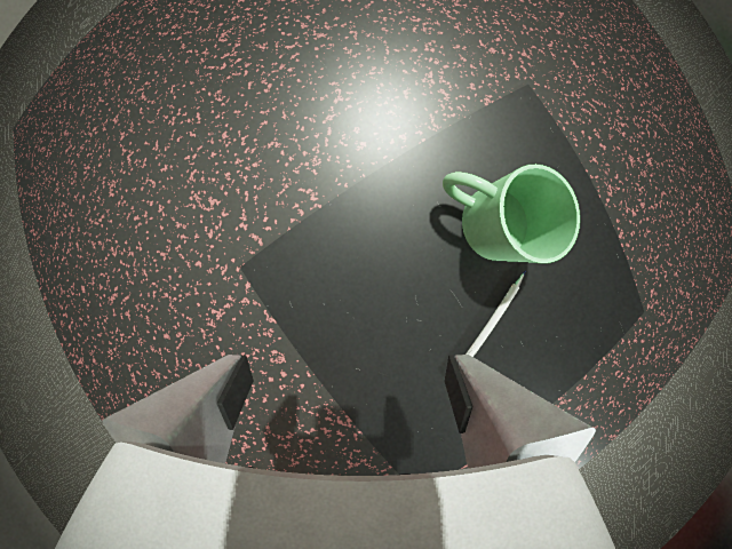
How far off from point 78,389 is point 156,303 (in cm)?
172.1

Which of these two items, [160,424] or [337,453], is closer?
[160,424]

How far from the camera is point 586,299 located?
0.295m

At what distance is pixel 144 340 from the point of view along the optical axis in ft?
0.973

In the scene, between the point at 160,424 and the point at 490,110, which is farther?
the point at 490,110

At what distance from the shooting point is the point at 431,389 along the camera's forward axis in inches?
11.79

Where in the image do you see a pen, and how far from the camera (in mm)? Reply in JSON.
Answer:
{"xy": [495, 317], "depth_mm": 287}

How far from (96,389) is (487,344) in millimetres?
519

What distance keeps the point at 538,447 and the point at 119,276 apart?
0.415 m

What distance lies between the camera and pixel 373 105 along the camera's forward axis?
0.925 ft

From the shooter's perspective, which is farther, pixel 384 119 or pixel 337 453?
pixel 337 453

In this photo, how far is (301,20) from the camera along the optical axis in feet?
0.897

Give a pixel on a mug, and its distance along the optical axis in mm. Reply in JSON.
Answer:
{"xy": [526, 211], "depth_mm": 280}

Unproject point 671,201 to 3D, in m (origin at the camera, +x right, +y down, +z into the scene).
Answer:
(0.454, -0.108, 0.288)

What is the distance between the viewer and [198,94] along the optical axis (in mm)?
279

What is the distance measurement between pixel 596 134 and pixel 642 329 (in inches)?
10.53

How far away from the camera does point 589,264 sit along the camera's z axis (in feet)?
0.959

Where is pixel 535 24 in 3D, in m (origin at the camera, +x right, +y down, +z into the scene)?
(0.227, -0.335, 0.273)

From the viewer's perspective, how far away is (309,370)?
0.299 m
